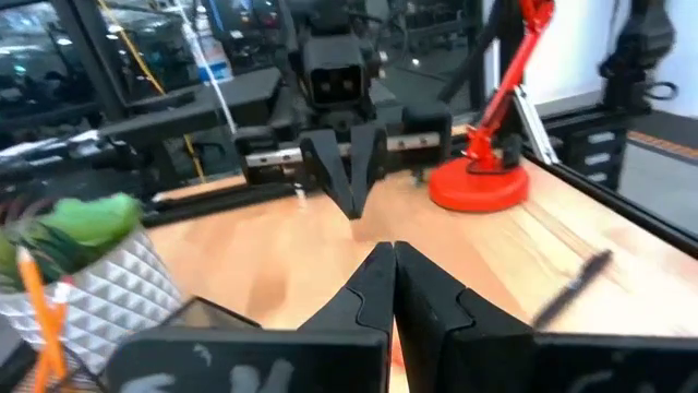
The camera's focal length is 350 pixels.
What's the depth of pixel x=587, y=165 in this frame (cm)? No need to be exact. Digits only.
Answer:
70
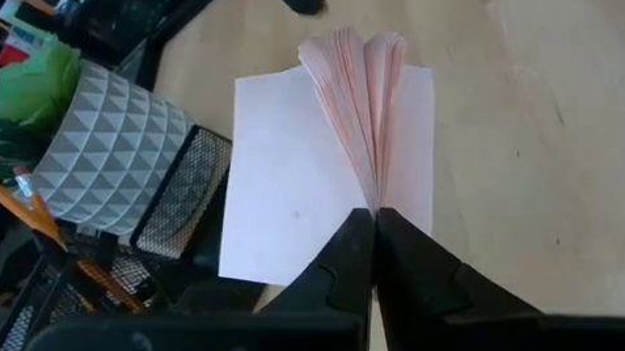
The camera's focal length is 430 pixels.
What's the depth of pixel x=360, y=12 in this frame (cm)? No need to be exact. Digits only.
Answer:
33
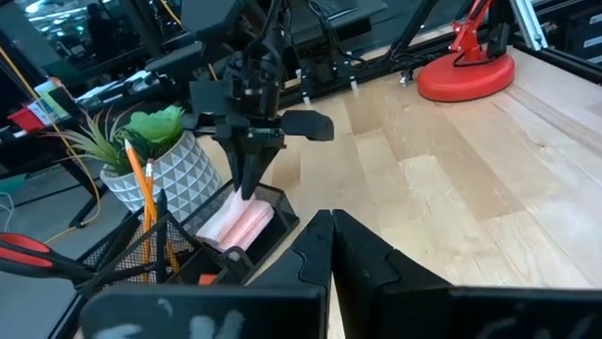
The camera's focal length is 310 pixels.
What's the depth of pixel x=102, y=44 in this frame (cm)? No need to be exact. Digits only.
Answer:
302
